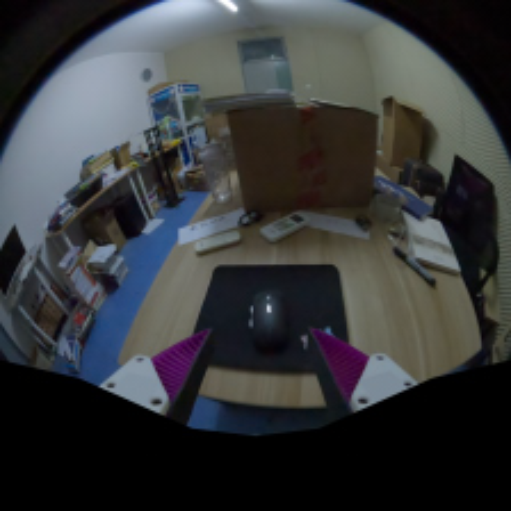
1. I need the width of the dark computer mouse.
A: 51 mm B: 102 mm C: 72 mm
A
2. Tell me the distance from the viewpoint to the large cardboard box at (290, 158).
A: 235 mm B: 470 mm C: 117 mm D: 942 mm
B
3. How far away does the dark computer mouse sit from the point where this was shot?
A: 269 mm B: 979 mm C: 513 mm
A
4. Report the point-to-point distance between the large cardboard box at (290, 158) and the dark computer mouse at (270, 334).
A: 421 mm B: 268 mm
A
